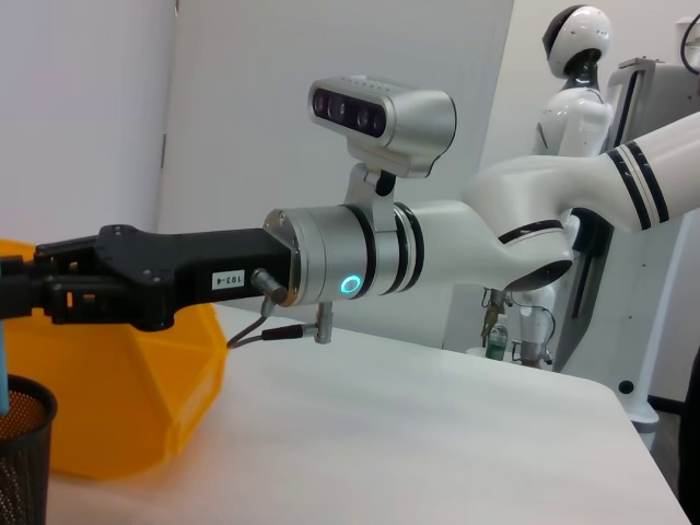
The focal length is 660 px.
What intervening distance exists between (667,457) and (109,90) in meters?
2.34

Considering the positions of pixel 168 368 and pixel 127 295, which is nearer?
pixel 127 295

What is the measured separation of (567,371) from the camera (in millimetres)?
2046

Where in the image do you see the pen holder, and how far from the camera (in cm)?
(23, 459), 30.5 cm

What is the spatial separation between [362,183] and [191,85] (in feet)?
1.64

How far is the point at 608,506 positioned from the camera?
0.52 meters

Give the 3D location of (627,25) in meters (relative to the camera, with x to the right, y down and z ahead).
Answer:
(1.029, -0.868, 2.435)

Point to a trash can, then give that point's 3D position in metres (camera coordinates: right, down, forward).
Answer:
[111, 405], at (-0.147, 0.089, 0.426)

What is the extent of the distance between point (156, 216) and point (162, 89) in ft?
0.53

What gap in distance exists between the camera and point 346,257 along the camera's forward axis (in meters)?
0.42

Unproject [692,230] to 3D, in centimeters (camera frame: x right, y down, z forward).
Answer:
(136.8, -13.7, 263.1)

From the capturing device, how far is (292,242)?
1.338 feet

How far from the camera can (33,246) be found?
535 mm

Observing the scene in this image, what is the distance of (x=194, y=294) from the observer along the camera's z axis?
38.6 cm

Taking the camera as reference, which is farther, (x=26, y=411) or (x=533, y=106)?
(x=533, y=106)

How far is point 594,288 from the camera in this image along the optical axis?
1.99 metres

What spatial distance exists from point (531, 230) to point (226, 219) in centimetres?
47.4

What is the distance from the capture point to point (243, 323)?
799 millimetres

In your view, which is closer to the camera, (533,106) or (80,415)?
(80,415)
